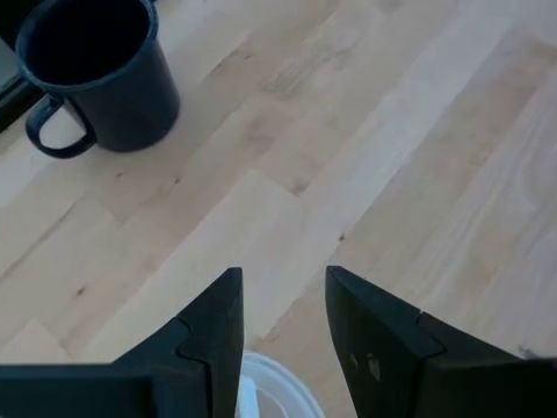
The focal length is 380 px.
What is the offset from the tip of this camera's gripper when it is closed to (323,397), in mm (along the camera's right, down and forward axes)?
(28, 102, 134)

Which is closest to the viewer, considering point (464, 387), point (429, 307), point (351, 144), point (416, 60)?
point (464, 387)

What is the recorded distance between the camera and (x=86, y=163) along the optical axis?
0.312 metres

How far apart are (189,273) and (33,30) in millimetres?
211

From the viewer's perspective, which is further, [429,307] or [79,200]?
[79,200]

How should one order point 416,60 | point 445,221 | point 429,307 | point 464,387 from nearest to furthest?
point 464,387 < point 429,307 < point 445,221 < point 416,60

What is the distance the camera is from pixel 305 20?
376mm

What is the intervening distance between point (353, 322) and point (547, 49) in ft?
1.276

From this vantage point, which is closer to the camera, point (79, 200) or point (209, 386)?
point (209, 386)

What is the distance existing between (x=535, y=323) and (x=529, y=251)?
0.051m

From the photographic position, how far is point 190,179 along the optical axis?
306mm

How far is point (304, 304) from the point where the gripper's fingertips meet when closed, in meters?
0.165

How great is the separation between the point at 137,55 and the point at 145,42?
13mm

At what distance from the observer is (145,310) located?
26.4cm

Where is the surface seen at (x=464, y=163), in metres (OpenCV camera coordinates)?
(0.147, -0.036, 0.311)

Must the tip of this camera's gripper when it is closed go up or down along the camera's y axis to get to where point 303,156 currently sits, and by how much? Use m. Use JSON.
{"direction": "up", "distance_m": 0.064}

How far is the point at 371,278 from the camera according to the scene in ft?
0.901

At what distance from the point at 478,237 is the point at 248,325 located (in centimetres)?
17.9

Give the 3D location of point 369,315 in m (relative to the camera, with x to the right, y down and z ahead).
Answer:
(0.018, 0.021, 0.077)

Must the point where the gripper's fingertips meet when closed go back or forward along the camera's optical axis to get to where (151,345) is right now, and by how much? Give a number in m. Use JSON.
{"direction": "back", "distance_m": 0.049}

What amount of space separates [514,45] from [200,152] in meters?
0.301

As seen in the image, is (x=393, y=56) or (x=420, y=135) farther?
(x=393, y=56)

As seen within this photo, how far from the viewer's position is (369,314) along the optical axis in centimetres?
7.7

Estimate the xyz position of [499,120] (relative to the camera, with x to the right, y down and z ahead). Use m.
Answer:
(0.182, -0.074, 0.327)

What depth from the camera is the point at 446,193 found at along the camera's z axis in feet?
0.986

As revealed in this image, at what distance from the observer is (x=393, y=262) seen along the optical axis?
0.915 feet

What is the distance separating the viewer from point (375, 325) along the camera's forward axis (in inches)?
2.94
